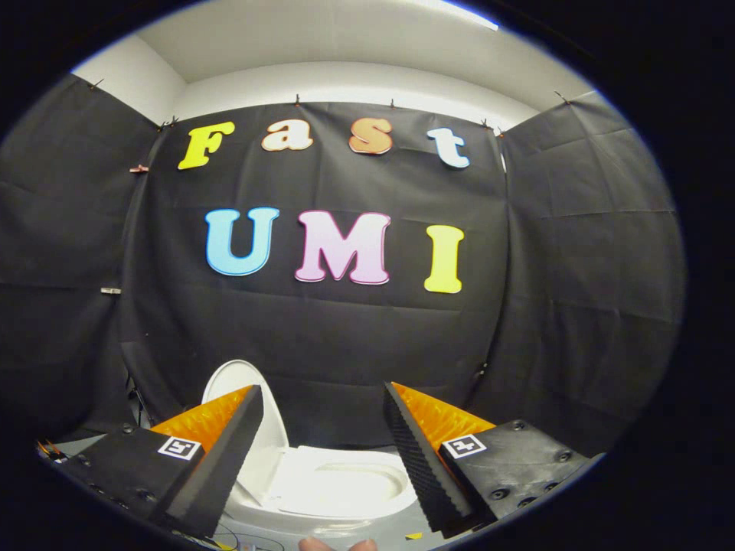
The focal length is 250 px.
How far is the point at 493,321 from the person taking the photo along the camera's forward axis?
1.064 metres

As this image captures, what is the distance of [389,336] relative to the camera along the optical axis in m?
1.017

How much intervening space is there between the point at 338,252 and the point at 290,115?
0.866 meters

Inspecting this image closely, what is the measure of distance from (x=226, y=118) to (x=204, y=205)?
2.043ft

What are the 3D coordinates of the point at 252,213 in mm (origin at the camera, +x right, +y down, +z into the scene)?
(-484, -309, 945)

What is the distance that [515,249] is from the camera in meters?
1.021

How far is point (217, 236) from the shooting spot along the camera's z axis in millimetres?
925

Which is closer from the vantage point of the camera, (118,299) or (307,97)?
(118,299)

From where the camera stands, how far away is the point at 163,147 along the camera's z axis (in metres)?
0.838

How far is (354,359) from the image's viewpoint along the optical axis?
100.5 cm

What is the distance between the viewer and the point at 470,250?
1047mm

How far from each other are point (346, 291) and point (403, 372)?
0.495 meters

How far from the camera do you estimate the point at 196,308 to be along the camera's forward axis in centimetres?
92.0

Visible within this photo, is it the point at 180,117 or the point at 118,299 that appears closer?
the point at 118,299

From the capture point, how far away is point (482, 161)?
1057 millimetres

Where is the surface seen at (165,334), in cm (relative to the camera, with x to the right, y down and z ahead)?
(-99.4, 34.3, 89.3)

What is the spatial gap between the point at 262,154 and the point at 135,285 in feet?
3.284

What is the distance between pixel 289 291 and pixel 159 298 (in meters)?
0.692

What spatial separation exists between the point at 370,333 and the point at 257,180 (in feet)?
2.995

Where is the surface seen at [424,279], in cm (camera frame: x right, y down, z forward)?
(24.3, 2.0, 102.8)
